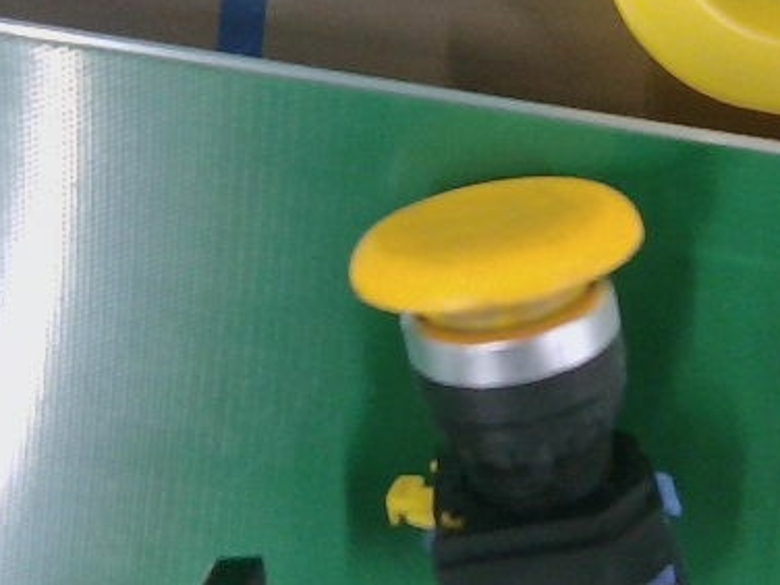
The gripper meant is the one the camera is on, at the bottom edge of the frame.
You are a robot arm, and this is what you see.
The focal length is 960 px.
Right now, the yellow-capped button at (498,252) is 6 cm from the gripper tips.
